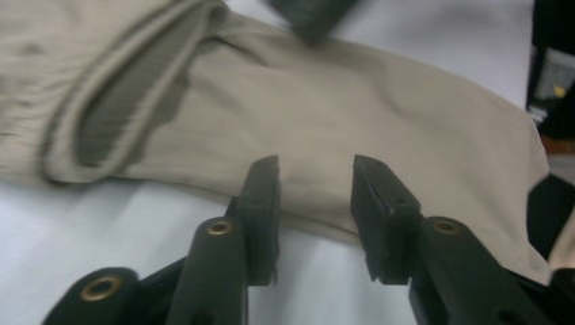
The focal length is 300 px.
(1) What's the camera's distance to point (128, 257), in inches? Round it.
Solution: 5 inches
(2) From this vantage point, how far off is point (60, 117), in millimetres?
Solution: 109 millimetres
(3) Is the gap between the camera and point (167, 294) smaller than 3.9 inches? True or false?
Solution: true
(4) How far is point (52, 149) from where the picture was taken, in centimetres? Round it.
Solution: 11 centimetres
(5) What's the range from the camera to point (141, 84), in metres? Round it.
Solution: 0.13 metres
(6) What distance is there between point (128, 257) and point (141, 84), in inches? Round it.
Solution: 3 inches
